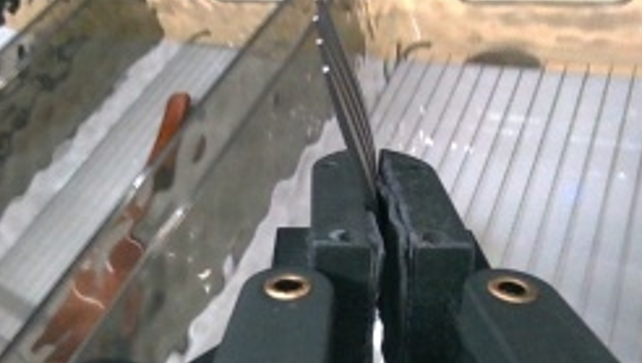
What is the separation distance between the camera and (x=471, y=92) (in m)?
0.293

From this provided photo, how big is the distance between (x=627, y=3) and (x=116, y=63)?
0.298 meters

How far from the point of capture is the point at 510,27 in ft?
0.956

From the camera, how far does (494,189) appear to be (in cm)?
25.3

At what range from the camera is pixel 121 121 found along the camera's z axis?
1.246 feet

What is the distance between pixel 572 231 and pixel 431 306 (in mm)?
175

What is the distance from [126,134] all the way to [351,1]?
0.592 feet

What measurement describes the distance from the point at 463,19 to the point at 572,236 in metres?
0.132

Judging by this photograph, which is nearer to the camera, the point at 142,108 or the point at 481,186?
the point at 481,186

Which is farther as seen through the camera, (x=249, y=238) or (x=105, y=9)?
(x=105, y=9)

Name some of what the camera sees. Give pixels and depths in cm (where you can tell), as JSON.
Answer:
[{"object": "fork", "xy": [351, 103]}, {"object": "spoon", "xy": [129, 233], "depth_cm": 21.4}]

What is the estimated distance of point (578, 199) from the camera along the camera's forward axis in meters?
0.237

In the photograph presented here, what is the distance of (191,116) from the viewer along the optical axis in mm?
231

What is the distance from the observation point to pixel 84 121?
359 millimetres

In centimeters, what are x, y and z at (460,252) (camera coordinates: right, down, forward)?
(1.8, 0.9, 7.6)

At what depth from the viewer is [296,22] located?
27.4 cm

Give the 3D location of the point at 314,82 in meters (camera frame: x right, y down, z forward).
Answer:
(-0.003, -0.045, 0.257)

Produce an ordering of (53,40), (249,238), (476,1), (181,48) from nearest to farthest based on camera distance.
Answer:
(249,238)
(476,1)
(53,40)
(181,48)
